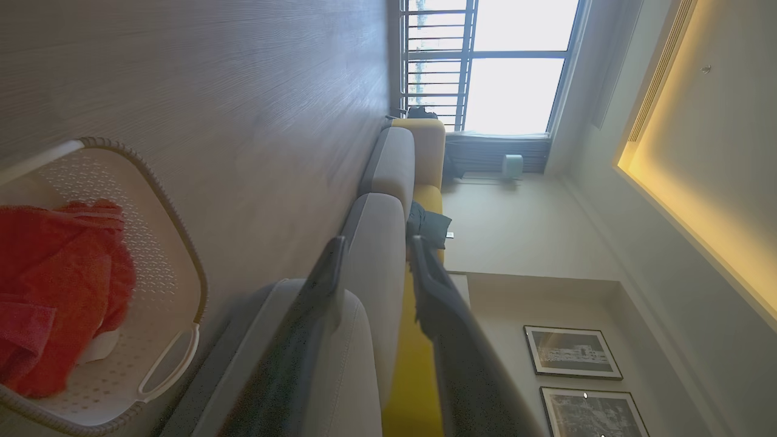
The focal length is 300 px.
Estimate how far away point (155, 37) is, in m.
0.52
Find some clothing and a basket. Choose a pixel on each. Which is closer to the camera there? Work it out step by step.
Clothing: pixel (54, 273), depth ≈ 31.6 cm
Basket: pixel (181, 243), depth ≈ 41.5 cm
Depths: 31.6 < 41.5
Closer: clothing
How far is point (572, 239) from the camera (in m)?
3.00
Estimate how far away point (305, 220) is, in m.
1.22
